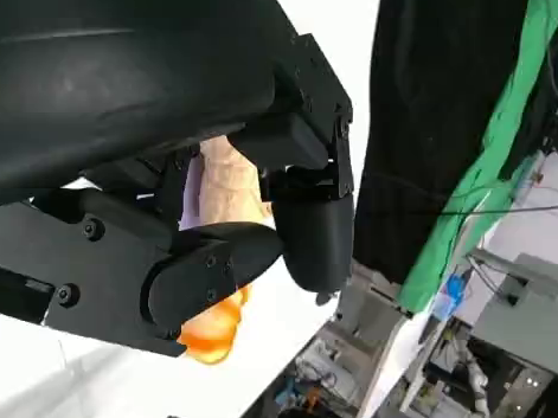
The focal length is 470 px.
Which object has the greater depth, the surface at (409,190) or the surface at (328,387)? the surface at (328,387)
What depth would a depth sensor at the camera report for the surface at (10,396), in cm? about 32.4 cm
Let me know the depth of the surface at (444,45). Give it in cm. about 83.3 cm
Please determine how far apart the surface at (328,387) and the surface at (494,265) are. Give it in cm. about 74.7 cm
